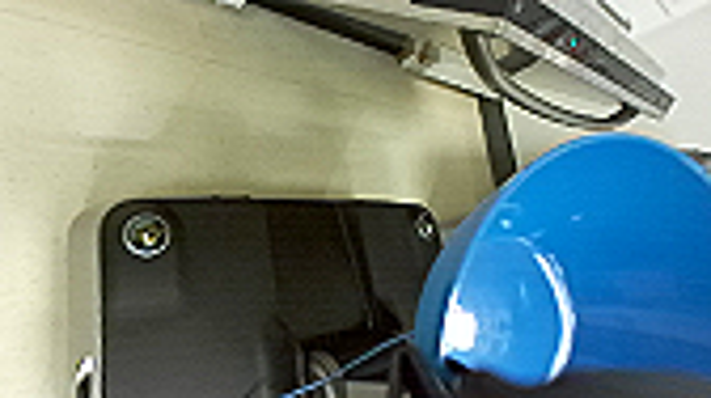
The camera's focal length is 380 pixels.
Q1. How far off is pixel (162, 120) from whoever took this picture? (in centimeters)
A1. Looks like 83.5 cm.

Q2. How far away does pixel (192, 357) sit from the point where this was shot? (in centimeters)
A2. Depth: 49.0 cm.

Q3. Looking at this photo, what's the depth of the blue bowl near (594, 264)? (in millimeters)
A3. Maybe 194 mm.

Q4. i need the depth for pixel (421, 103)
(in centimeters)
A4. Looks like 140.7 cm.

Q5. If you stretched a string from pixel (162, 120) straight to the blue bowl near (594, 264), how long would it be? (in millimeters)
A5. Best guess: 862 mm.

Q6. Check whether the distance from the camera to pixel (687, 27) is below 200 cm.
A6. yes

